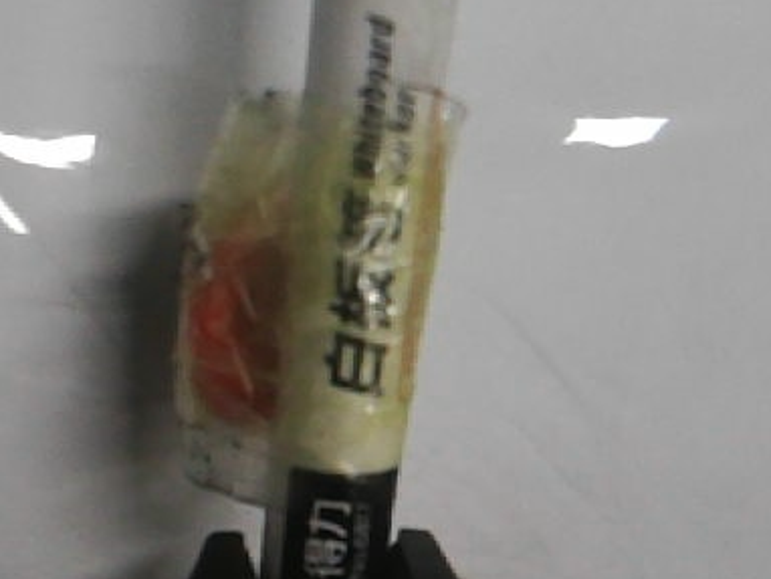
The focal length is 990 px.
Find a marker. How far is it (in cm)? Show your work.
Pixel: (382, 120)
Edge pixels: (282, 353), (413, 368)
Size in the image = √((413 − 282)² + (368 − 353)²) = 132 px
Physical size ≈ 1.3 cm
Depth = focal length × physical size / size in the image = 990 × 1.3 / 132 = 9.8 cm
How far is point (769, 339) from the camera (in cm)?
19.1
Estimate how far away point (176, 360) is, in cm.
10.9
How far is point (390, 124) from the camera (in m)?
0.09
